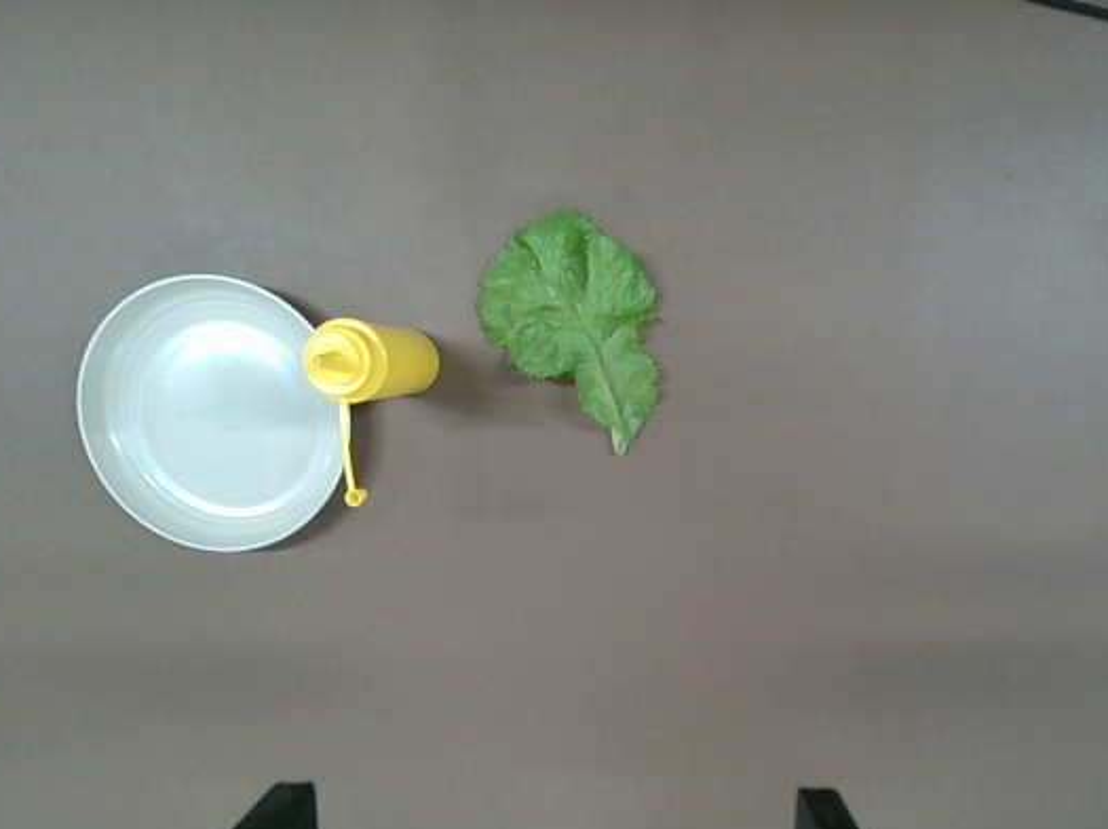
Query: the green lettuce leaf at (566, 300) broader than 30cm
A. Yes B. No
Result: B.
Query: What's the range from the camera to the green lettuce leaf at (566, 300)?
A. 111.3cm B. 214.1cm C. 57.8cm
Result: C.
